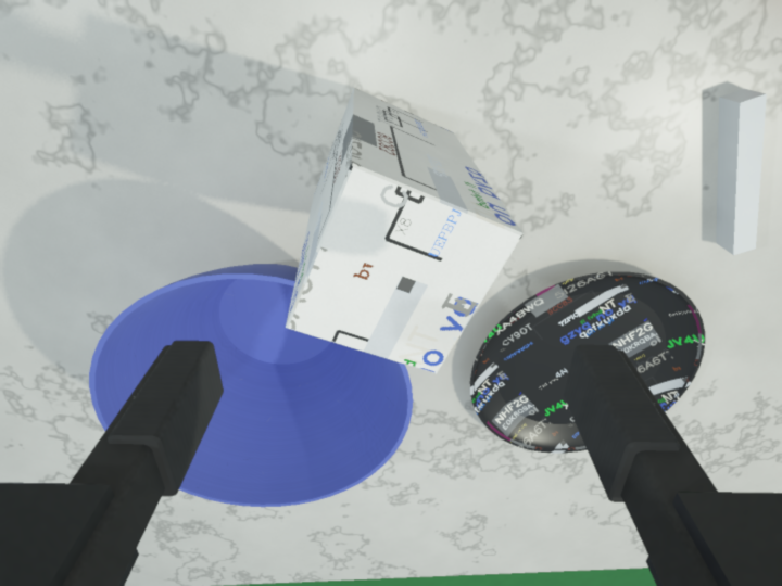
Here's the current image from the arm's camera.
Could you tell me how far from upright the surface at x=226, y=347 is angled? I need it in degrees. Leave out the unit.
30
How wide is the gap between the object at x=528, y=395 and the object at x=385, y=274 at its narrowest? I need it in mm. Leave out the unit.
84
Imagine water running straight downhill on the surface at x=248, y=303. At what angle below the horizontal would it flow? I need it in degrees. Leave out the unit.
0
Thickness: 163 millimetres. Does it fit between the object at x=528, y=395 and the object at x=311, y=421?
No.
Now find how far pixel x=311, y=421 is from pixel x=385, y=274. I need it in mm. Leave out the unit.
187
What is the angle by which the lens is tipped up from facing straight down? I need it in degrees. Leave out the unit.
32
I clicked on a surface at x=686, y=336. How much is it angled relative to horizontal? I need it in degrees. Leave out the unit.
28
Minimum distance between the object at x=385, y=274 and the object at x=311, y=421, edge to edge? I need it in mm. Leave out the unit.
9
